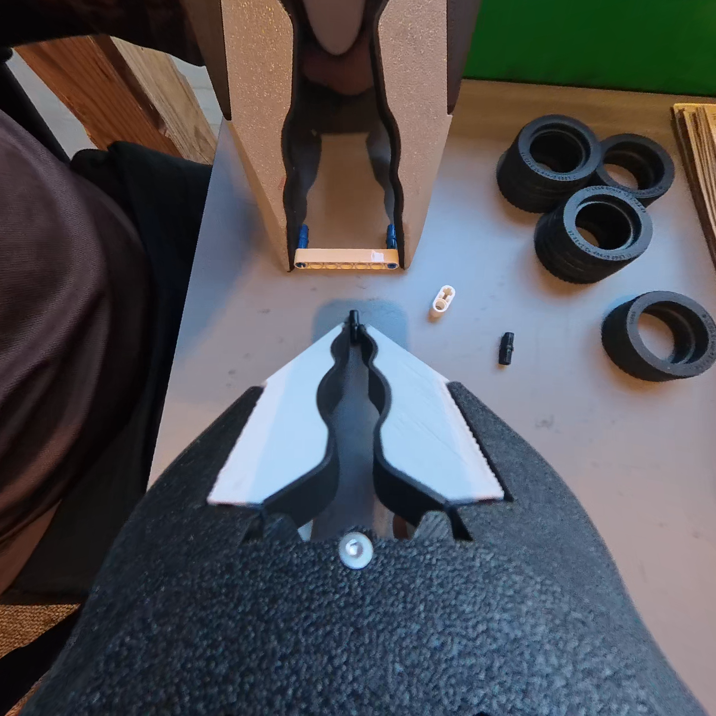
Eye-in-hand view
Query: Tell me the distance from the camera to the white connector @ (442, 302).
Result: 150 mm
Query: Tell me the distance from the camera to the small black pin @ (353, 318).
Result: 152 mm
Query: Tell me the distance from the camera to pixel (663, 56).
Result: 168 mm
Query: Tell me the distance from the camera to pixel (31, 155).
Result: 194 mm
Query: Tell me the distance from the camera to pixel (414, 328).
Result: 155 mm
Query: Tell me the distance from the camera to pixel (83, 11).
Result: 212 mm
